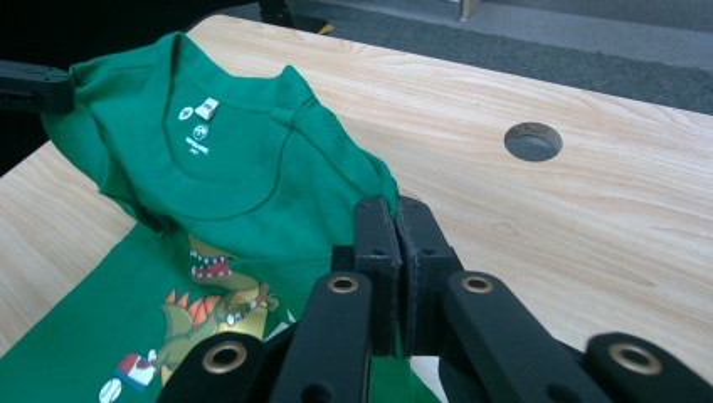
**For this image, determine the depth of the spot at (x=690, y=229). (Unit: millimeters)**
Looks like 265 mm.

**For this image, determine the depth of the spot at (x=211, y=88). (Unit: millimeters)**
Looks like 235 mm.

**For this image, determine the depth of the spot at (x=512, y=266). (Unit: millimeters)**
Looks like 275 mm.

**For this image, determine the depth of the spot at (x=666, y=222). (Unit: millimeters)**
Looks like 271 mm.

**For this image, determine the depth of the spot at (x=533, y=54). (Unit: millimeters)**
Looks like 1246 mm.

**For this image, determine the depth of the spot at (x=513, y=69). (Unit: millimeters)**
Looks like 1223 mm.

